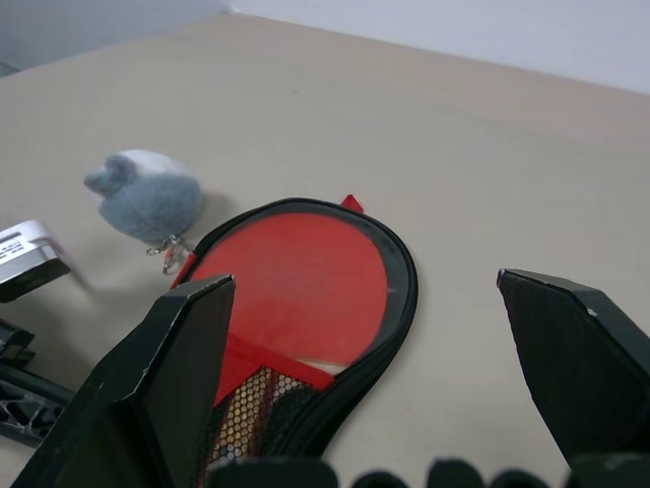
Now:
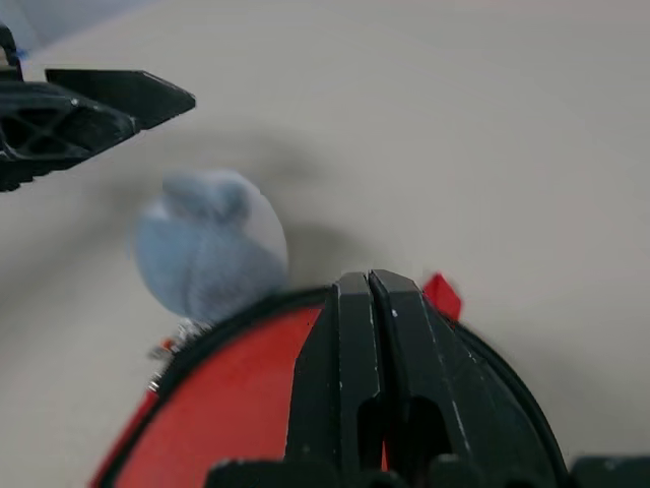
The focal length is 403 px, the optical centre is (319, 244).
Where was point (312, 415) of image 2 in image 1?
on the gripper
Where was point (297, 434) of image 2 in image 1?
on the gripper
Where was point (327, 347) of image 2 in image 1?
on the gripper
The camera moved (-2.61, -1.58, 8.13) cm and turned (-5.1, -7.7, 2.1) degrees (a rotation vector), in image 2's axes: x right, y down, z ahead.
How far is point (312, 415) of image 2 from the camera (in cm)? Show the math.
In image 1: it moves with the camera, so can't triangulate
Depth by eye ~ 5.9 cm
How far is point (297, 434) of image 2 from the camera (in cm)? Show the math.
In image 1: it moves with the camera, so can't triangulate
Depth by eye ~ 5.7 cm
